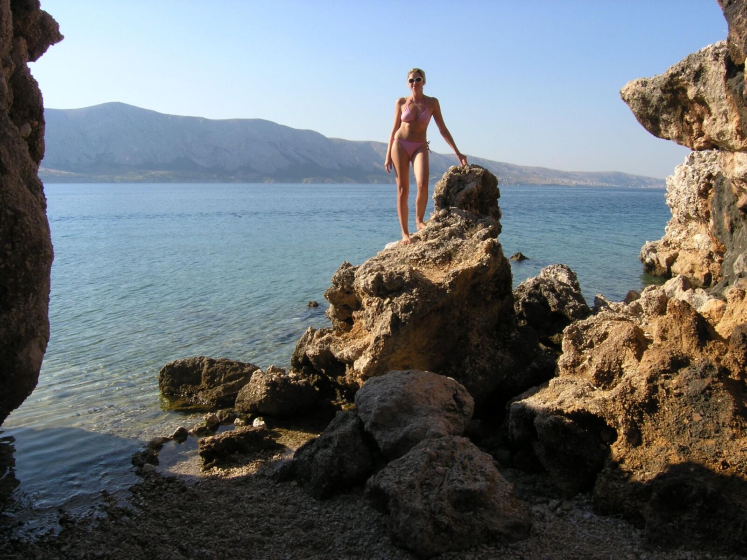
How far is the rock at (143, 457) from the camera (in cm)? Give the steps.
Endpoints: (131, 458), (158, 458)
Real span ~ 31.8 cm
Span in pixels = 158 - 131 = 27 px
Focal length ~ 620 px
Distance from the camera = focal length * real span / span in pixels = 620 * 31.8 / 27 = 730.2 cm
